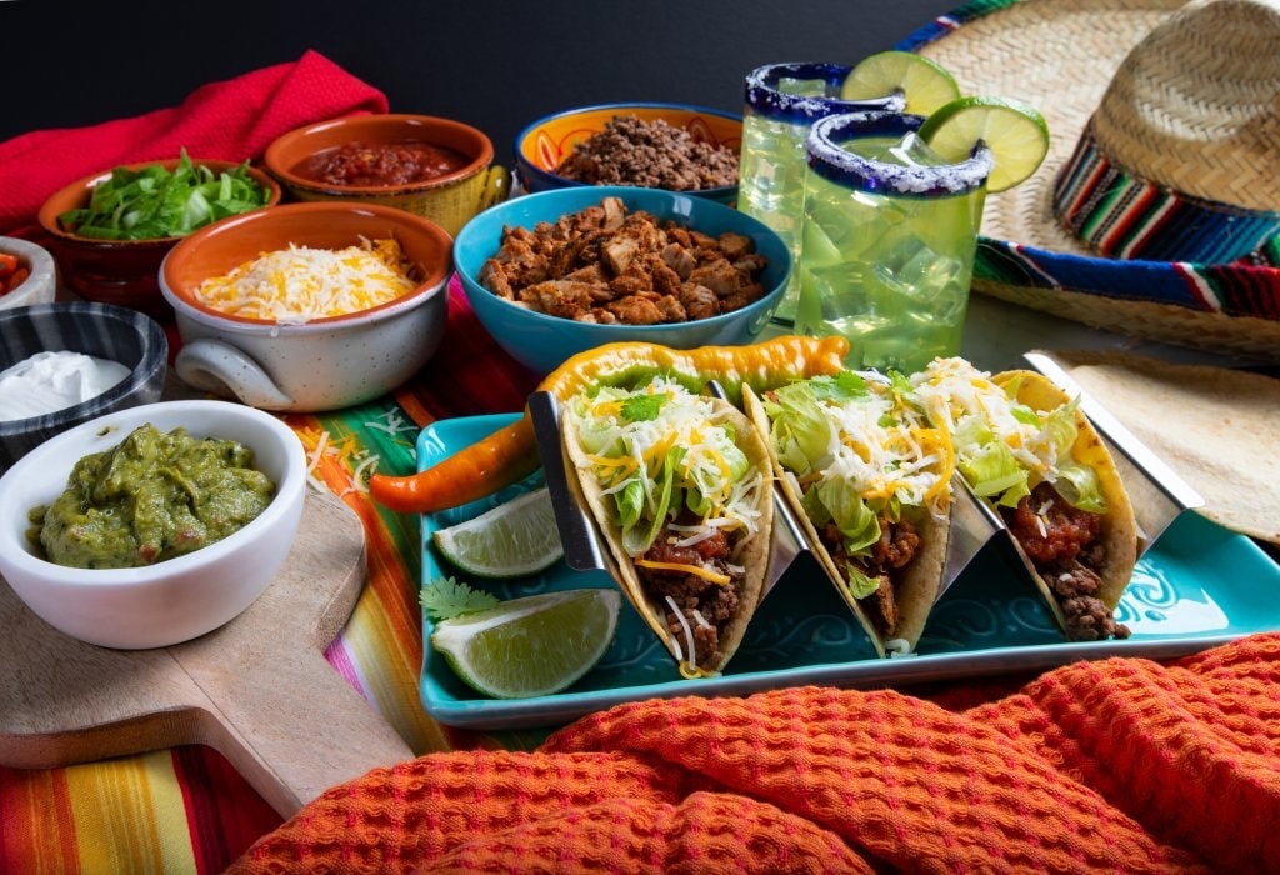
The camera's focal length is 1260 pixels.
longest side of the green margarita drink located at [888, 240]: 111mm.
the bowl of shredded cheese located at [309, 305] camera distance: 547mm.
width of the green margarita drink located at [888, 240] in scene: 76mm.
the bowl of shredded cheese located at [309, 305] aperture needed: 120mm.
